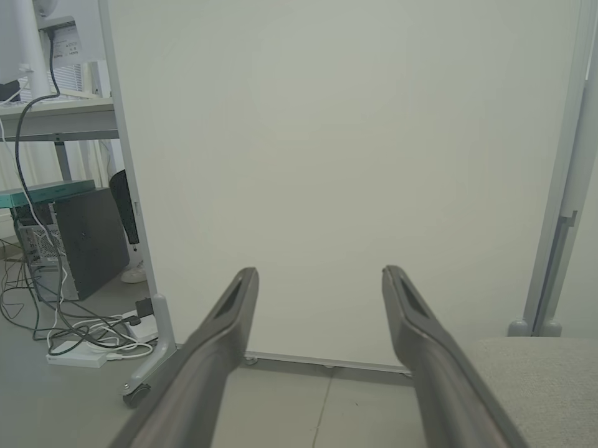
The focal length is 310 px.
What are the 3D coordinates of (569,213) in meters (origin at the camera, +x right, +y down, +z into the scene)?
(0.557, -0.022, 0.599)

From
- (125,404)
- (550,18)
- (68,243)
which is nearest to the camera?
(550,18)

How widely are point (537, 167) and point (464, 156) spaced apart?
0.477 ft

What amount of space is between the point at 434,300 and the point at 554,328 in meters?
0.269

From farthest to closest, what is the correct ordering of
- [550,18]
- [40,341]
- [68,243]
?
1. [68,243]
2. [40,341]
3. [550,18]

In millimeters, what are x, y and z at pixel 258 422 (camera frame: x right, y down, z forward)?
(-95, 467, 729)

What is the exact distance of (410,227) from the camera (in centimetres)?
67.8

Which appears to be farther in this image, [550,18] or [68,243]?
[68,243]

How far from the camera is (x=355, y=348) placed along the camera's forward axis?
31.44 inches

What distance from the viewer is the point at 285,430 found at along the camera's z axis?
705 mm

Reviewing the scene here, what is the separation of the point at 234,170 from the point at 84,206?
3.662ft

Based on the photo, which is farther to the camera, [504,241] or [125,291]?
[125,291]

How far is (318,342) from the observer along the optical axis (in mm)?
816

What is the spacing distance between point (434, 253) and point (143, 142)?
28.74 inches

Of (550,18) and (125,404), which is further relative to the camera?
(125,404)

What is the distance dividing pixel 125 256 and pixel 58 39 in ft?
4.309

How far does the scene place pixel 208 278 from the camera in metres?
0.829

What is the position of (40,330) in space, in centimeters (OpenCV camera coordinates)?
(-94.4, 38.8, 114.4)

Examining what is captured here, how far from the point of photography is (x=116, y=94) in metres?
0.720

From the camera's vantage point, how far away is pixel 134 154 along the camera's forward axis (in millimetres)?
768

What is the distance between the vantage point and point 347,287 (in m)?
0.751

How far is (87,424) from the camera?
0.740 metres

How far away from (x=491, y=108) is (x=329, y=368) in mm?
775
